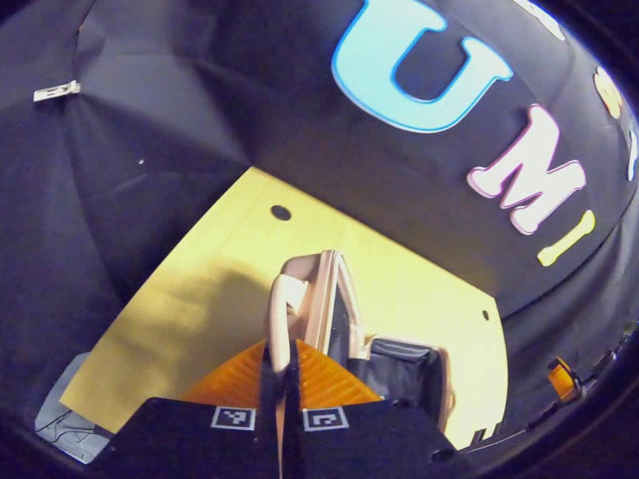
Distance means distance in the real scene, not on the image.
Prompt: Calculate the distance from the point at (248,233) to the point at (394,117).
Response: ~40.7 cm.

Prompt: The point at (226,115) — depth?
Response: ~49.2 cm.

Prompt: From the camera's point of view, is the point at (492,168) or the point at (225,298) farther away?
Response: The point at (492,168).

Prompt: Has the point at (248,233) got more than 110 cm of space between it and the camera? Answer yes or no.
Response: No.

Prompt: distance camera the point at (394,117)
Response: ~42.7 cm.

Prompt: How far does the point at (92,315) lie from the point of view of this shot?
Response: ~41.5 cm.

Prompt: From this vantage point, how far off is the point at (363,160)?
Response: ~55.0 cm.

